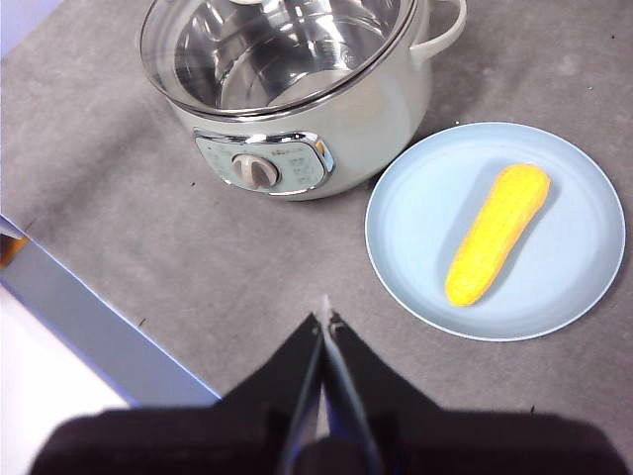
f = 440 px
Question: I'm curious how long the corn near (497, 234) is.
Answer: 13.2cm

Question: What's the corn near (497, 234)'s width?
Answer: 3.5cm

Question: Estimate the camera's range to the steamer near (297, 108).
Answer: 32.7cm

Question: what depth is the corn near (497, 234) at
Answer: 34.5cm

